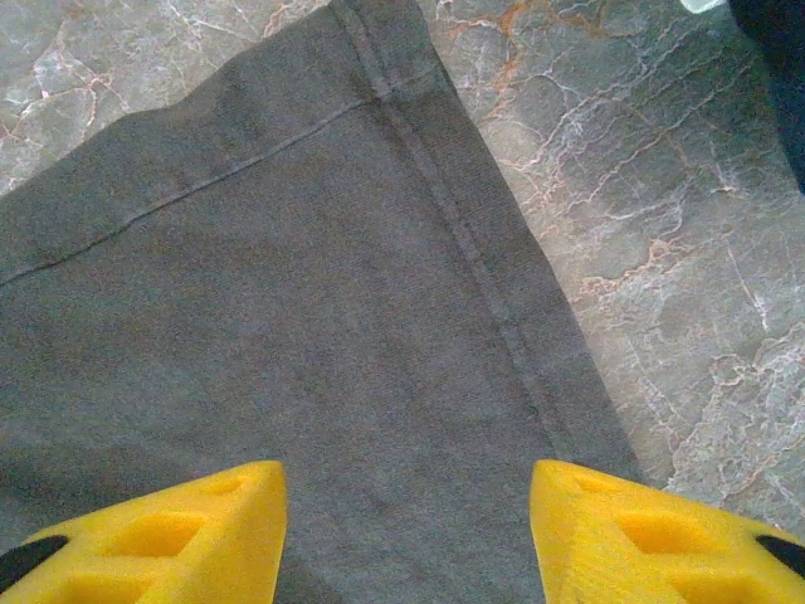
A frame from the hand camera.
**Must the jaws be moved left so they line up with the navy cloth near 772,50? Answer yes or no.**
No

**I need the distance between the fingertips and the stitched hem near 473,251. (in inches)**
3.1 in

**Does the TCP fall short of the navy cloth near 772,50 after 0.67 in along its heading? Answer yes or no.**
Yes

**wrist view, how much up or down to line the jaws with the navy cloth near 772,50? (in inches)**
Up: 2.9 in

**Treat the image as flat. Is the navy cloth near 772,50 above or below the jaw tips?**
Above

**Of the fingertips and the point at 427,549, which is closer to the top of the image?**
The fingertips

